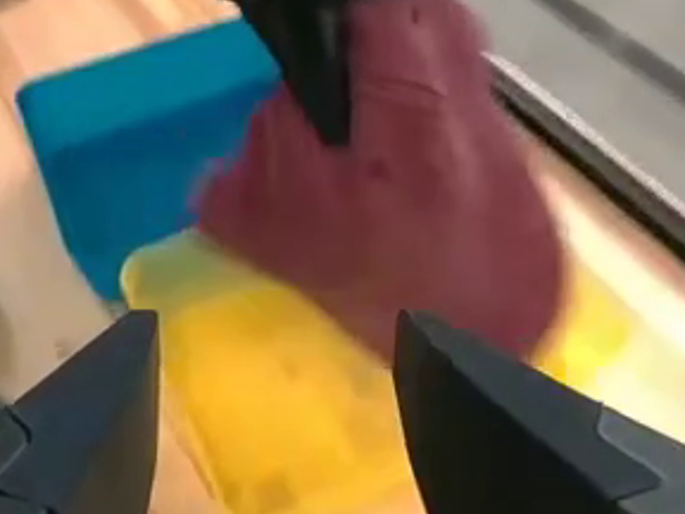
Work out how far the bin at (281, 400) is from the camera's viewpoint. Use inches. About 19.7 in from the camera.
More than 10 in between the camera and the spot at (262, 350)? Yes.
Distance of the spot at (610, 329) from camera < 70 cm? Yes.
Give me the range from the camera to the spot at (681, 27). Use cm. The depth is 218.2 cm.
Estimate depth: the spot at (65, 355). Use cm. It's roughly 50.9 cm from the lens.
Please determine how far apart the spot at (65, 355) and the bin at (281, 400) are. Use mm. My estimate is 150 mm.
